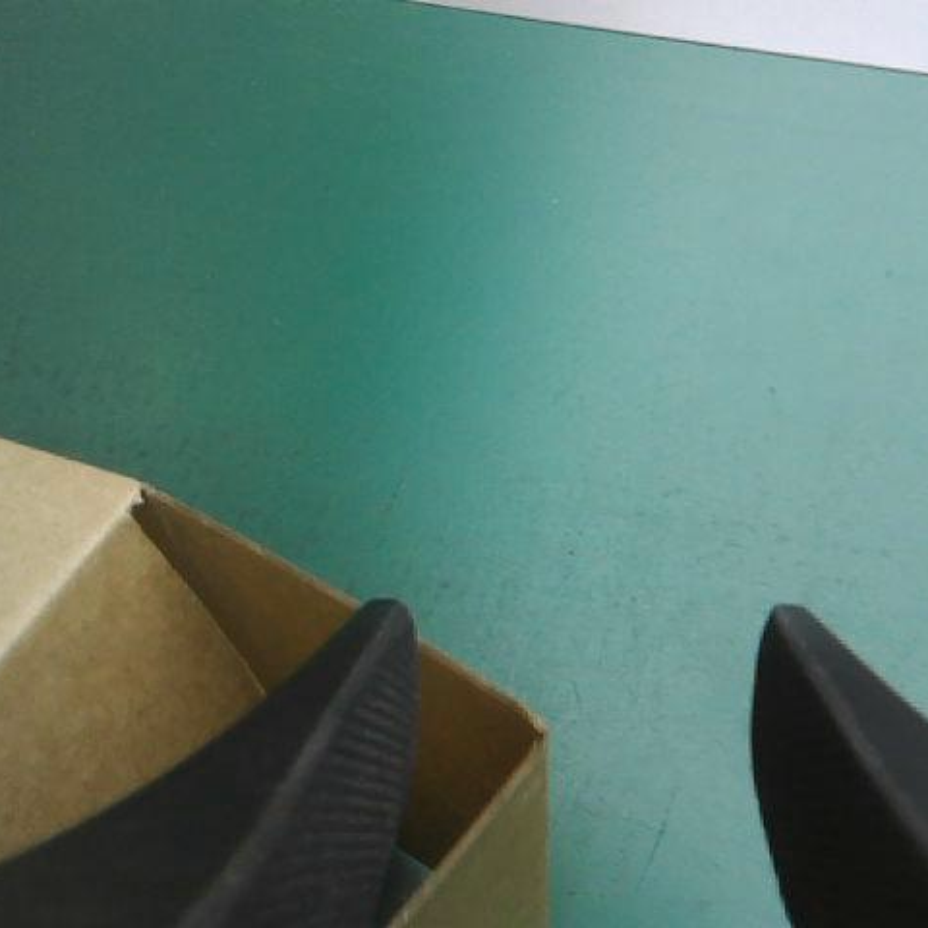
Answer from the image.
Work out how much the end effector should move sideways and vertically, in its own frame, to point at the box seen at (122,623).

left 10.3 centimetres / down 4.7 centimetres

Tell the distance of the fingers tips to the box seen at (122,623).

14.1 centimetres

